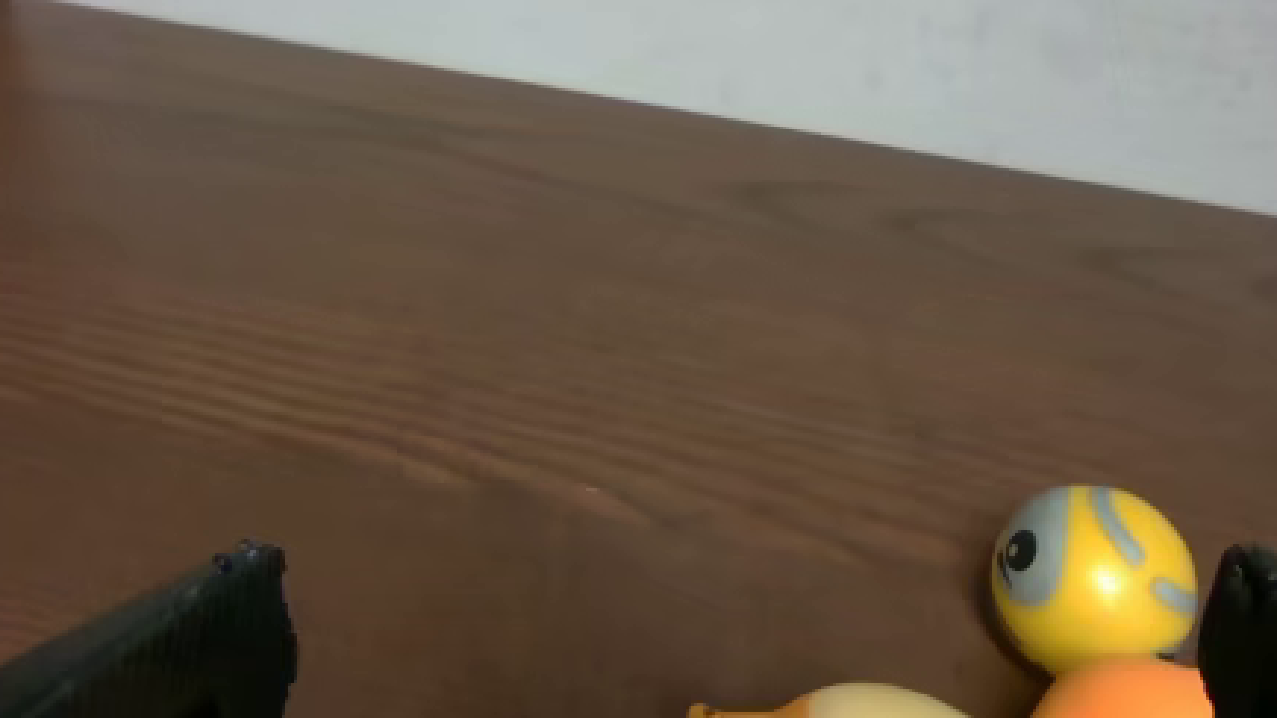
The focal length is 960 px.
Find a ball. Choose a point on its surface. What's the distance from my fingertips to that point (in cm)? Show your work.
Where the fingertips would meet: pixel (724, 600), depth ~ 9.5 cm
Ball: pixel (1090, 566), depth ~ 26.4 cm
Ahead = object depth - fingertip depth = 26.4 - 9.5 = 16.9 cm
Right of the fingertips ~ 10.0 cm
Down from the fingertips ~ 5.1 cm
Straight-line distance = sqrt(ahead**2 + right**2 + down**2) = sqrt(16.9**2 + 10.0**2 + 5.1**2) = 20.3 cm
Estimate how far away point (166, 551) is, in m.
0.291
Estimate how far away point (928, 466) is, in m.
0.367
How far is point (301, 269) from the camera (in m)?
0.426
